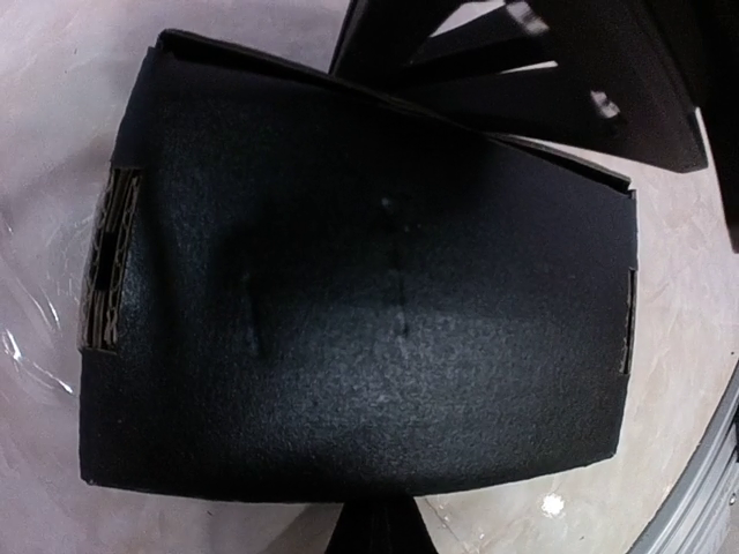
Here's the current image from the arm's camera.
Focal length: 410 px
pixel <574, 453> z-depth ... 9 centimeters
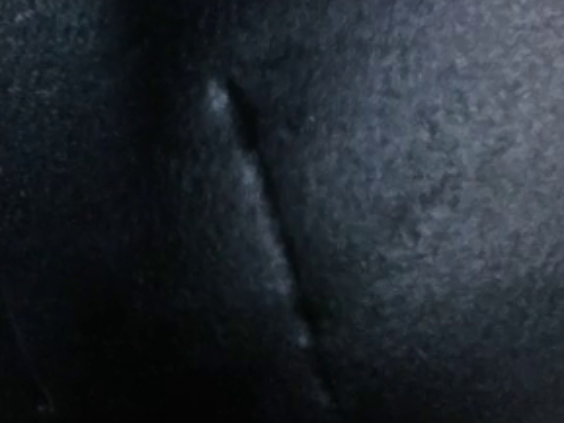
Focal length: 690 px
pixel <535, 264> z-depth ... 6 centimeters
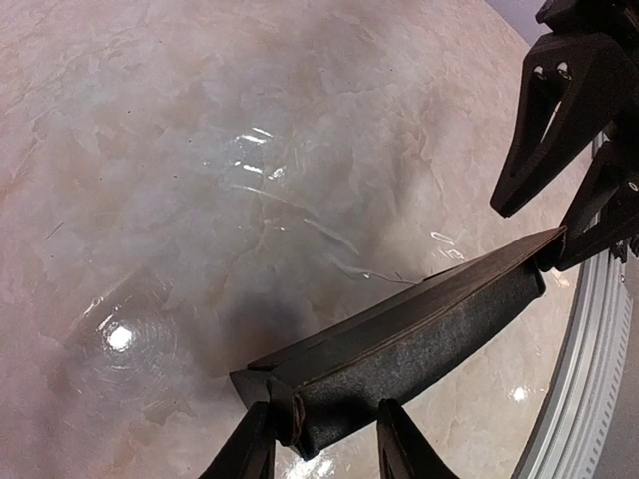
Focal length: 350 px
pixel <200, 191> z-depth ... 18 centimeters
